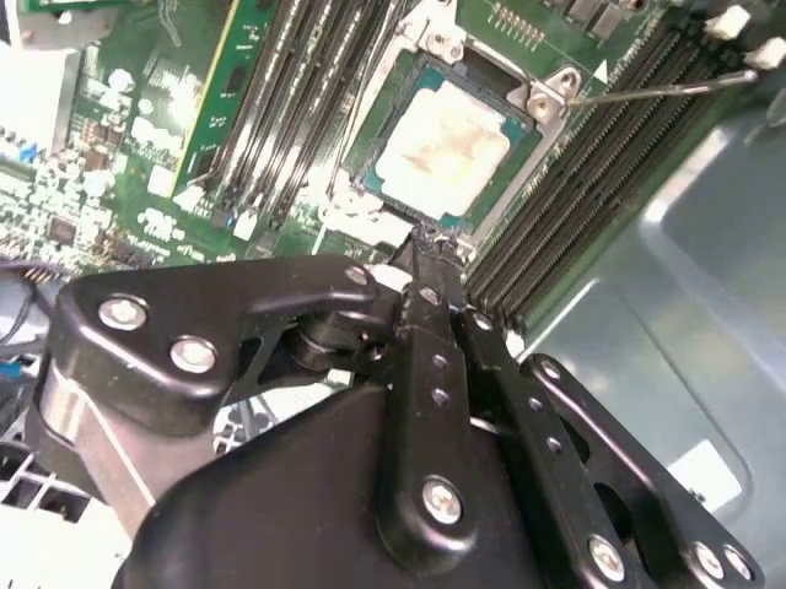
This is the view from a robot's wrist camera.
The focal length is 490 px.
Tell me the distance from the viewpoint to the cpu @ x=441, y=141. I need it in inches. Around 7.4 in.
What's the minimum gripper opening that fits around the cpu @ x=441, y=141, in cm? Around 4.3 cm, I'd say.
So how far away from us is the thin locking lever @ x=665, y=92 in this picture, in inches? It's roughly 5.5 in from the lens.
